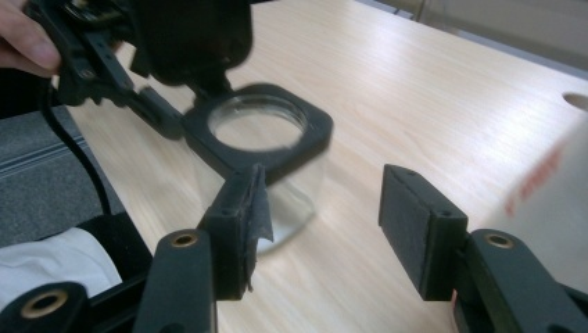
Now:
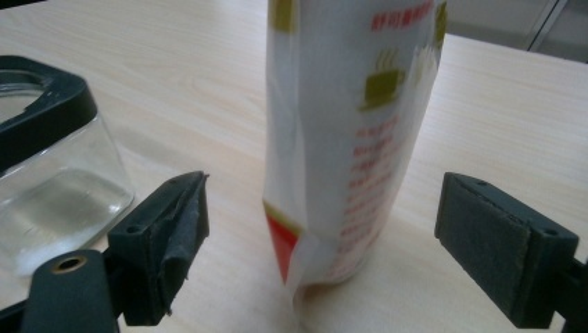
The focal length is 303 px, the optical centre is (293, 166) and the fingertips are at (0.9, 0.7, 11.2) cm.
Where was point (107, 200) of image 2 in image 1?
[296, 206]
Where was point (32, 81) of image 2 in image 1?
[289, 108]
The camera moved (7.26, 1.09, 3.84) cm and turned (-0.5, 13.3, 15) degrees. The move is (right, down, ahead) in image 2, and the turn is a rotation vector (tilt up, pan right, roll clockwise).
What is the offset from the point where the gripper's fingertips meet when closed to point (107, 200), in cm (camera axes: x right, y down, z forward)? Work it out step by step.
In image 1: (296, 206)
Lens distortion: small
With the camera's turn undone = (296, 206) rotated by (0.5, -13.3, -15) degrees = (236, 211)
Disparity in x = 236 − 107 = 129 px
Pixels from centre = 236 − 293 = -57 px
Depth = (focal length × move right − pixels from centre × move ahead) / disparity = (303 × 7.26 − (-57) × 3.84) / 129 = (2199.78 − (-218.88)) / 129 = 2418.66 / 129 = 18.7 cm
Right of the camera ≈ -11.6 cm
Down from the camera ≈ 2.1 cm
Offset = (right, down, depth) − fingertips = (-11.6, 2.1, 18.7) − (0.9, 0.7, 11.2) = (-12.5, 1.4, 7.5) cm
If I closed now, would that point be between the fingertips? no
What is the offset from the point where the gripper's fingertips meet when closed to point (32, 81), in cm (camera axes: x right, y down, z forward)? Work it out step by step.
In image 1: (289, 108)
Lens distortion: small
With the camera's turn undone = (289, 108) rotated by (0.5, -13.3, -15) degrees = (202, 116)
Disparity in x = 202 − 32 = 170 px
Pixels from centre = 202 − 293 = -91 px
Depth = (focal length × move right − pixels from centre × move ahead) / disparity = (303 × 7.26 − (-91) × 3.84) / 170 = (2199.78 − (-349.44)) / 170 = 2549.22 / 170 = 15.0 cm
Right of the camera ≈ -13.1 cm
Down from the camera ≈ -4.3 cm
Offset = (right, down, depth) − fingertips = (-13.1, -4.3, 15.0) − (0.9, 0.7, 11.2) = (-14.0, -5.0, 3.8) cm
If I closed now, would that point be between the fingertips? no
